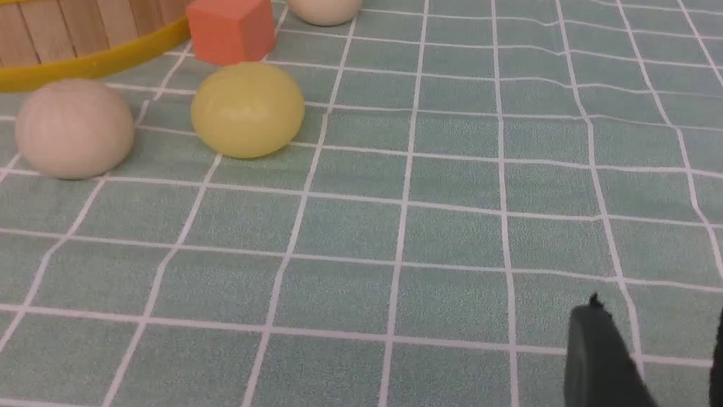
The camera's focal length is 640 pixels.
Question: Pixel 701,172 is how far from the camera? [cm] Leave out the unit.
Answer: 32.3

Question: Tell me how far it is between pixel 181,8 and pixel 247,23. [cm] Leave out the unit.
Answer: 5.0

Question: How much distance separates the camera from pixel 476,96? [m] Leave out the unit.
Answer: 0.371

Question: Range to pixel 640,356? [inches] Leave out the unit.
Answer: 9.7

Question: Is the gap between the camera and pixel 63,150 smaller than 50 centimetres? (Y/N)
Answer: Y

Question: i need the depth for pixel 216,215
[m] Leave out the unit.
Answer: 0.303

